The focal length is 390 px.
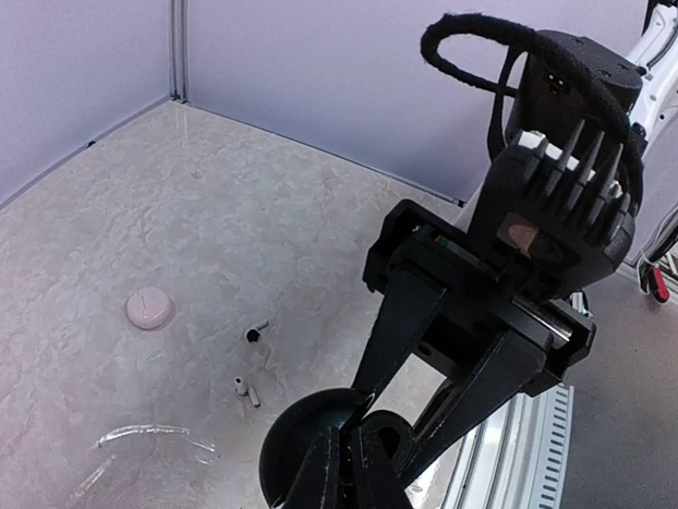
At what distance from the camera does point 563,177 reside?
6.4 centimetres

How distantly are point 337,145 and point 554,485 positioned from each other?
0.651m

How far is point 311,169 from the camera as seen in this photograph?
0.602 metres

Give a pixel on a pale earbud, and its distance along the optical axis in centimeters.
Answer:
[244, 387], 34.3 centimeters

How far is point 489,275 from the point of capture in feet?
0.441

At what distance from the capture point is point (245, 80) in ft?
2.317

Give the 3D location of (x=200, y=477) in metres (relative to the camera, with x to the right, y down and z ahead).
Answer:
(-0.120, 0.192, 0.278)

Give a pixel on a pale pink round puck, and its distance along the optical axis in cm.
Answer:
(149,308), 36.5 cm

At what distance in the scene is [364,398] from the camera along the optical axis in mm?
113

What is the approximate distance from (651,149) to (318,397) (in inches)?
25.74

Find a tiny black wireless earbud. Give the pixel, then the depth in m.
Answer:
(257, 332), 0.385 m

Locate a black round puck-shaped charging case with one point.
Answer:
(301, 445)

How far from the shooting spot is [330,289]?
445 millimetres

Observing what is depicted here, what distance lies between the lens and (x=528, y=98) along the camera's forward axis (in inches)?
5.72

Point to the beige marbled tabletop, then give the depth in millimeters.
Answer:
(263, 189), 551 millimeters

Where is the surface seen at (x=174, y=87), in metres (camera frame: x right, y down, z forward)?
(-0.369, -0.375, 0.759)

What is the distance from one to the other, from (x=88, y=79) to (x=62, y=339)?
47.8 centimetres

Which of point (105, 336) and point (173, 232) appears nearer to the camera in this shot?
point (105, 336)

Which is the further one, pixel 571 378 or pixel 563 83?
pixel 571 378

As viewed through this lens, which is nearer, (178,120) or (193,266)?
(193,266)

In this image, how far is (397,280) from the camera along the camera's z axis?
13.5 cm

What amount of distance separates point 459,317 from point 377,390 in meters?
0.042
